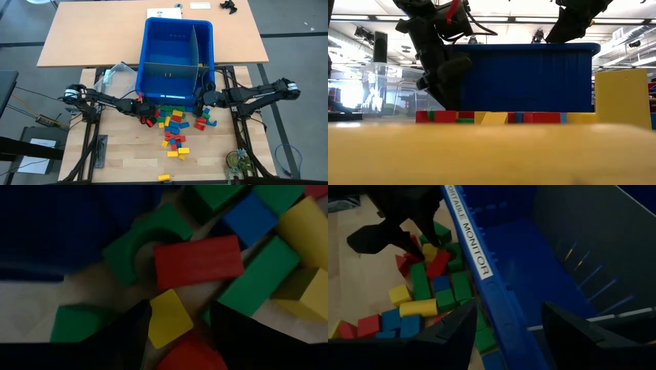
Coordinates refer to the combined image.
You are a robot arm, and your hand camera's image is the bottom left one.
Query: How far the fingers are from the small yellow block near column 168, row 317?
Result: 0.5 inches
Query: How far off are the gripper fingertips from the rounded red block near column 190, row 354?
Result: 1.5 inches
